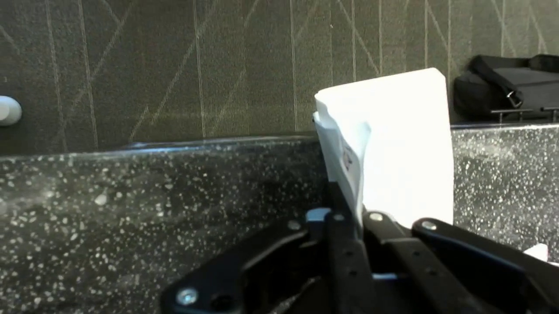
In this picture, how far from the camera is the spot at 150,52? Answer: About 95.2 cm from the camera.
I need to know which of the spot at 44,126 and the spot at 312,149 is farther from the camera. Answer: That's the spot at 44,126.
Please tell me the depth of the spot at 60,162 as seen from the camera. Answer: Maybe 15.9 cm.
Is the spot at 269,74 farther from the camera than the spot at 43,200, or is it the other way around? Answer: The spot at 269,74 lies farther out.
